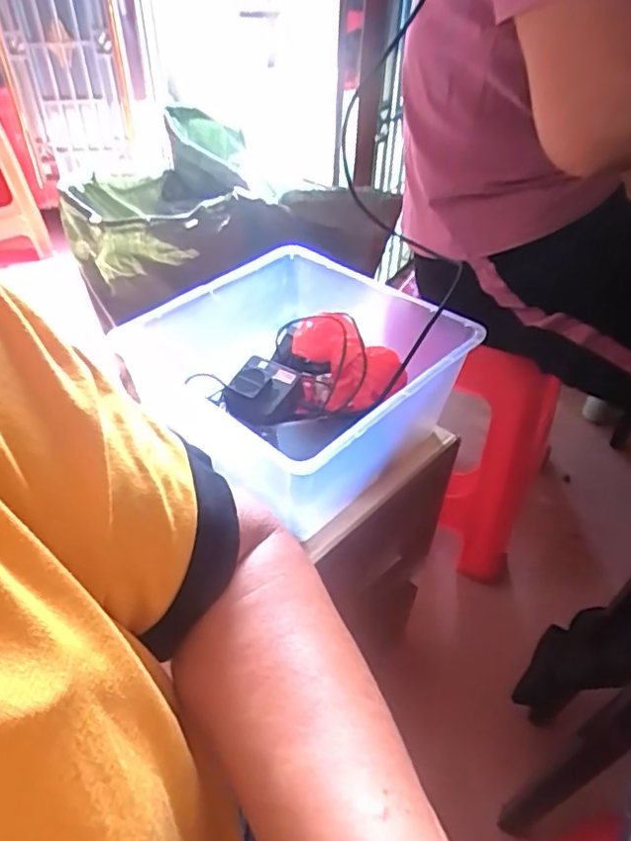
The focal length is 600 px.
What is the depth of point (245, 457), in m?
0.64
